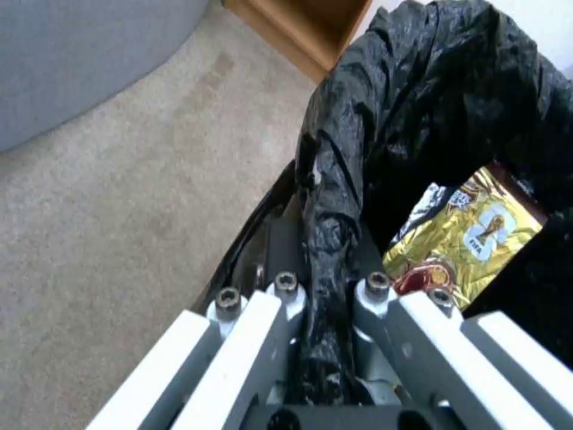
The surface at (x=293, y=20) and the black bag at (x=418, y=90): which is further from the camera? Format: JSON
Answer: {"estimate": "surface at (x=293, y=20)"}
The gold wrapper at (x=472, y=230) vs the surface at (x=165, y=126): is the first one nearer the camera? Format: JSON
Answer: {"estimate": true}
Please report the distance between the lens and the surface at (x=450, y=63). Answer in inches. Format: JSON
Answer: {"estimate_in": 6.4}
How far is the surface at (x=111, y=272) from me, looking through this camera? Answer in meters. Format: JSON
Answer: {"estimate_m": 0.419}
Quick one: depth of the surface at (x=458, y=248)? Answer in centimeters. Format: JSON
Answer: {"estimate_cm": 21.0}
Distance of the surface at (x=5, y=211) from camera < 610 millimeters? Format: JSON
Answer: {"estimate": true}
